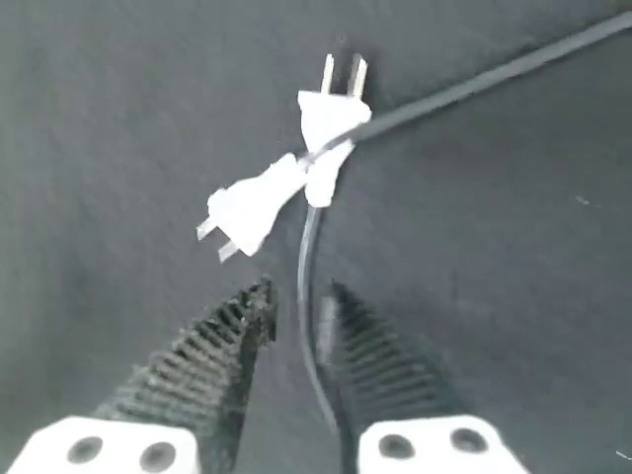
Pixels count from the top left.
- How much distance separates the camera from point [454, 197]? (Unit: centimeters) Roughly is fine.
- about 18 cm
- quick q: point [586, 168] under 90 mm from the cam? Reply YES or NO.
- NO
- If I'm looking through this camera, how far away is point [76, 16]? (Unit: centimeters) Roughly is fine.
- about 16 cm
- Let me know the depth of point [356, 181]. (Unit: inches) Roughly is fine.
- about 7 in
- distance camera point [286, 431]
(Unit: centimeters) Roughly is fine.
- about 23 cm
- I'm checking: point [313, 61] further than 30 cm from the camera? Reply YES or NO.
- NO
